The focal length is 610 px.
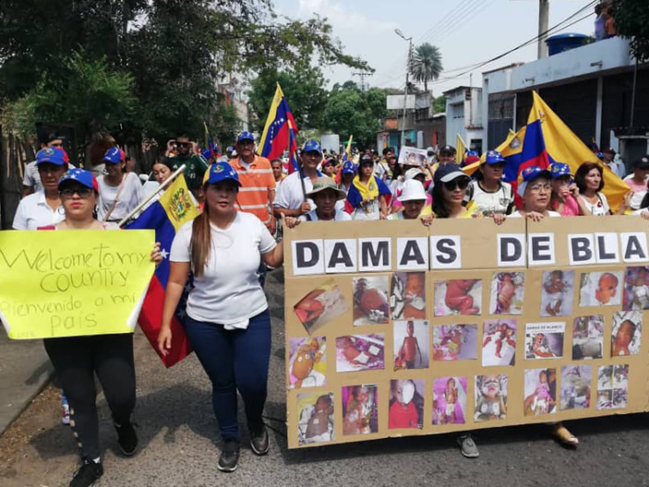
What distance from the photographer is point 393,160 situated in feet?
44.0

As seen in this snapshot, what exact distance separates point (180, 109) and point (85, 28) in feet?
10.7

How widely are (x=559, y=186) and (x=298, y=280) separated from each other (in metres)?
2.57

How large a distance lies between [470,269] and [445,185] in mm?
723

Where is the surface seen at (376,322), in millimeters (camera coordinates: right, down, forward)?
(311, 474, 3691)

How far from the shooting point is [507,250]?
150 inches

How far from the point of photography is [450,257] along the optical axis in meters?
3.74

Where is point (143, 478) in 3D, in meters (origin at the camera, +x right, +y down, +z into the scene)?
(-1.06, 1.38, 3.60)

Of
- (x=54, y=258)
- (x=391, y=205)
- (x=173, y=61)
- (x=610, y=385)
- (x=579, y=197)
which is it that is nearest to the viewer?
(x=54, y=258)

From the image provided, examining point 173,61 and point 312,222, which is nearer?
point 312,222

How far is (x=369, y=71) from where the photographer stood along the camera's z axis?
68.0 feet

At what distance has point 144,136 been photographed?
1731cm

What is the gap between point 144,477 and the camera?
142 inches

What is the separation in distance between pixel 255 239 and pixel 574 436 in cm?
240

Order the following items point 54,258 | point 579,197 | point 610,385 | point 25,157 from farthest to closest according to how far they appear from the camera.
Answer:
1. point 25,157
2. point 579,197
3. point 610,385
4. point 54,258

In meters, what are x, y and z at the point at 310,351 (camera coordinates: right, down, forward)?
(-0.09, 0.64, 3.64)

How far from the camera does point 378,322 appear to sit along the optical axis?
370cm

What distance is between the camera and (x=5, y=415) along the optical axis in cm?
434

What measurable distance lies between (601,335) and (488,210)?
1.51 metres

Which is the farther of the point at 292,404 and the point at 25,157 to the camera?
the point at 25,157

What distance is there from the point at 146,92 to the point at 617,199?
40.3ft

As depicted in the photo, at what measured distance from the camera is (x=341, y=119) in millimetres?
69562
